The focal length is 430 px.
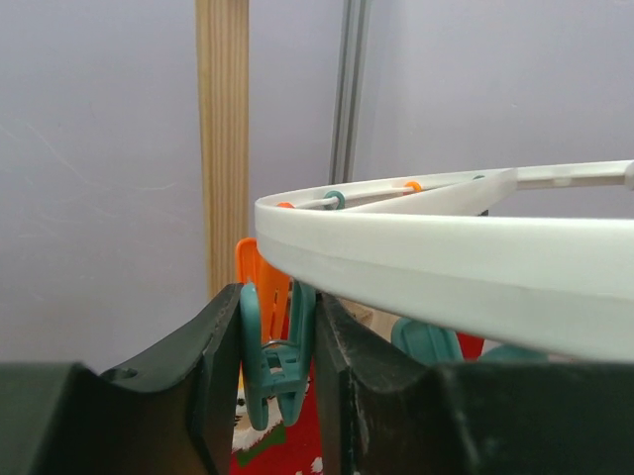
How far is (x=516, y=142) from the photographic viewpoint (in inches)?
19.26

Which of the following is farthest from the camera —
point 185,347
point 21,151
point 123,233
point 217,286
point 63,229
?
point 123,233

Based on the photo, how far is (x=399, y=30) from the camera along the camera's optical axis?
23.63 inches

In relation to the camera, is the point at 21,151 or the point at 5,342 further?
the point at 5,342

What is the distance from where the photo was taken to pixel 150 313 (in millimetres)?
688

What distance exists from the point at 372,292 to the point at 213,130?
1.109 feet

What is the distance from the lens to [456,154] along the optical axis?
0.56 meters

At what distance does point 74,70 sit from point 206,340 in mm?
550

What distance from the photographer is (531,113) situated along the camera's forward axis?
47.0cm

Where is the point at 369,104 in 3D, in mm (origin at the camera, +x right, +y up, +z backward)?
(79, 207, -676)

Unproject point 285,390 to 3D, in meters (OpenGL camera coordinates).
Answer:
(-0.010, -0.046, -0.129)

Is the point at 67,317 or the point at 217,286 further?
the point at 67,317

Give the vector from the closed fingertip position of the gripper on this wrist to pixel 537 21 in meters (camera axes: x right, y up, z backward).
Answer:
(0.235, 0.237, -0.300)

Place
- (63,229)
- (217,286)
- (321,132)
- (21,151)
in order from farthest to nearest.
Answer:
(321,132) → (63,229) → (21,151) → (217,286)

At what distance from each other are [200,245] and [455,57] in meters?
0.45

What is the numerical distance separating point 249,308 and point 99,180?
0.54m

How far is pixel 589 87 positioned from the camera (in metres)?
0.42

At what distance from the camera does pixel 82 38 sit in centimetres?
50.1

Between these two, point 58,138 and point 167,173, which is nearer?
point 58,138

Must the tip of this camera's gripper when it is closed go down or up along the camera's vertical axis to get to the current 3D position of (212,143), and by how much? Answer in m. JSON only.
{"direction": "up", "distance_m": 0.108}

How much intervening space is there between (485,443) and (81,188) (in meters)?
0.63

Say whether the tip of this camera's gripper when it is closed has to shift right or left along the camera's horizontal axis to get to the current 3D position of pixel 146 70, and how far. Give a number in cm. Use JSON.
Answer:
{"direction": "left", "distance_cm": 21.1}

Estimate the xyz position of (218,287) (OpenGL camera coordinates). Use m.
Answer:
(-0.109, -0.055, -0.466)

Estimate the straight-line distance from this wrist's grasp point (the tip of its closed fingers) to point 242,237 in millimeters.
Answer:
322

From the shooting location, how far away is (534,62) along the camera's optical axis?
45.8 cm

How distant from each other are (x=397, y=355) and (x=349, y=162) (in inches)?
26.10

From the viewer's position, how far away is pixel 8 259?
550mm
